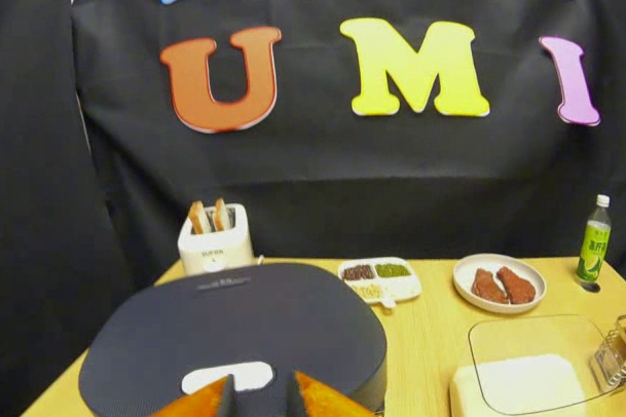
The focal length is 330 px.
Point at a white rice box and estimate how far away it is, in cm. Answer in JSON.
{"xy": [517, 394], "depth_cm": 31.1}
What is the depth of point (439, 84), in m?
0.65
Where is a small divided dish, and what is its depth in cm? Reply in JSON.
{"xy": [379, 277], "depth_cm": 66.0}
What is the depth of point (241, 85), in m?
0.74
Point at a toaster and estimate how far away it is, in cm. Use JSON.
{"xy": [215, 242], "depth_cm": 55.9}
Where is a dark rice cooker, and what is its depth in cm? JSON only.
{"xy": [235, 312], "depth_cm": 24.8}
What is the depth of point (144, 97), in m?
0.77
